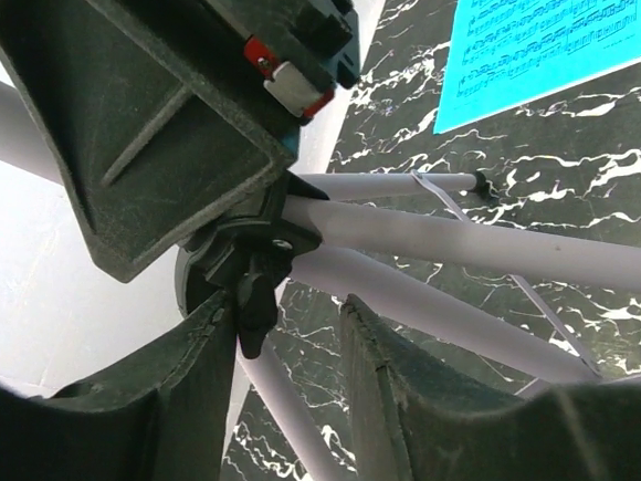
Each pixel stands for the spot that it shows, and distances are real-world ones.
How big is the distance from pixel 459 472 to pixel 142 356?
0.061 metres

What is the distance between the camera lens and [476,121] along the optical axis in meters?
0.468

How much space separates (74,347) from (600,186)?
54.2cm

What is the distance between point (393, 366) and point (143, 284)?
0.537 m

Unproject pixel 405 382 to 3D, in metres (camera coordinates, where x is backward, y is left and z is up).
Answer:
(-0.078, -0.014, -0.023)

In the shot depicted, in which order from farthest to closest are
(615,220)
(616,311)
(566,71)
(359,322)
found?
(566,71) → (615,220) → (616,311) → (359,322)

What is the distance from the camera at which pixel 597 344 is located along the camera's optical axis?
30.6 cm

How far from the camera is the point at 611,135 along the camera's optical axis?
352 mm

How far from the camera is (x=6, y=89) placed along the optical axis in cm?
11.6

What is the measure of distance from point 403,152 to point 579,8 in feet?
0.671

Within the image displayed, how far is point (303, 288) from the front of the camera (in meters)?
0.603

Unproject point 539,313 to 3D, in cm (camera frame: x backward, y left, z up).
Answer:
(-34.4, -15.4, -5.1)

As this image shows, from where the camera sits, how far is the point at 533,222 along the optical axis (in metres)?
0.376

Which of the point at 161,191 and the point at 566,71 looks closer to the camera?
the point at 161,191

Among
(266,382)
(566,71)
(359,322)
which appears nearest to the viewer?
(359,322)

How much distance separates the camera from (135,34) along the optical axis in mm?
79

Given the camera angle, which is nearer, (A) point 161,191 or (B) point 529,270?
(A) point 161,191

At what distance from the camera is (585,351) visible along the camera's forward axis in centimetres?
30.7

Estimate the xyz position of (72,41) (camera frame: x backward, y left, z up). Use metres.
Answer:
(-0.094, 0.050, 0.040)

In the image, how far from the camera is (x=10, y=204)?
19.66 inches

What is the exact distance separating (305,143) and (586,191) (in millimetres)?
400

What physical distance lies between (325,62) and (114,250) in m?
0.083

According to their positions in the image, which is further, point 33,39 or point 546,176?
point 546,176
